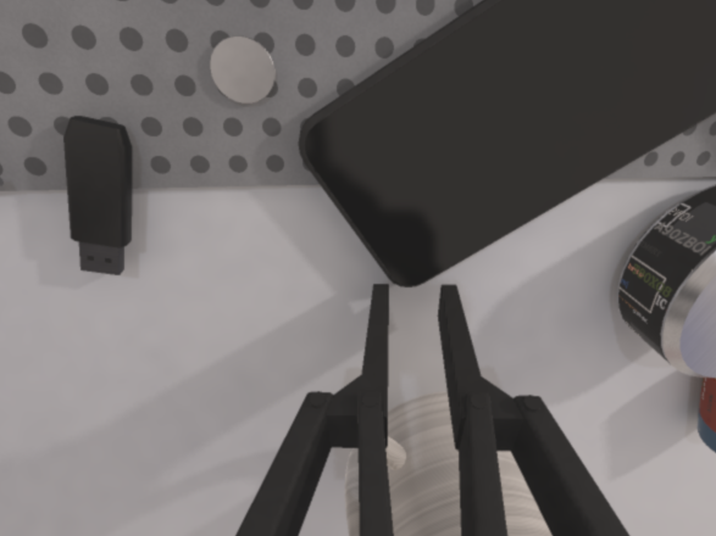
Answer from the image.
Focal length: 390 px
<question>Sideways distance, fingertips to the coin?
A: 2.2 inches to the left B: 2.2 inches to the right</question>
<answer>A</answer>
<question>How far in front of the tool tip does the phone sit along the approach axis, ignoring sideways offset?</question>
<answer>0.6 inches</answer>
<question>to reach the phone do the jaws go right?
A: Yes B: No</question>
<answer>A</answer>
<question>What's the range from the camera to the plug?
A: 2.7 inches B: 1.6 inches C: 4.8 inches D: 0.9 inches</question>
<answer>C</answer>
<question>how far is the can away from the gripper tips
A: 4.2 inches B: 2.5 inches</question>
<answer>A</answer>
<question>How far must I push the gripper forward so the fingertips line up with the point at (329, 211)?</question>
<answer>0.3 inches</answer>
